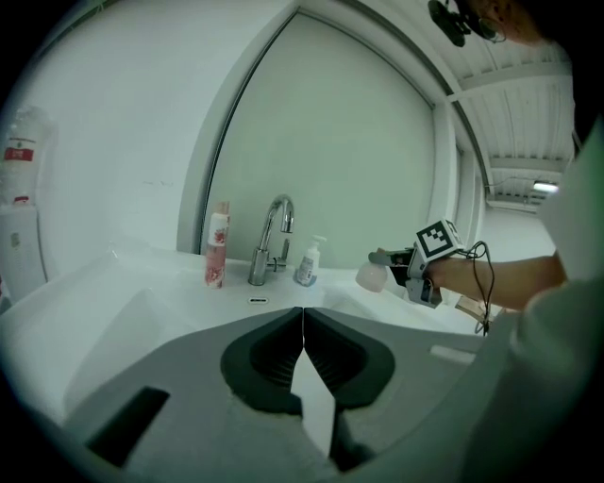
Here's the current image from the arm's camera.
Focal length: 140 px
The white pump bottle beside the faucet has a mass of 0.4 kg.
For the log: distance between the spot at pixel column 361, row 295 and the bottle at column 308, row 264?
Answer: It comes to 25.8 cm.
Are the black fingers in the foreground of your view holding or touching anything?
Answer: No, they don't appear to be holding or touching anything.
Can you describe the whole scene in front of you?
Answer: A white sink with a curved chrome faucet stands against a white wall and a large pale panel in a frame. A red and white bottle and a white pump bottle stand on either side of the faucet. On the right, a person's arm reaches in with a device carrying a black and white square marker, next to a pale pink object.
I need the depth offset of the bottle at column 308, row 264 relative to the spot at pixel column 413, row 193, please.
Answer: Around -45.6 cm, I think.
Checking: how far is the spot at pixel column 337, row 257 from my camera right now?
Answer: Around 74.2 cm.
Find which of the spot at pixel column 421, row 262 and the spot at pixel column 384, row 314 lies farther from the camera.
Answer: I'd go with the spot at pixel column 384, row 314.
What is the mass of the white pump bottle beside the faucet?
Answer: The white pump bottle has a mass of 0.4 kg.
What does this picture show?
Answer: It shows a wide-angle view over a white sink with a chrome faucet and two bottles, with a gripper's black fingers in the foreground and a person's arm with a second device on the right.
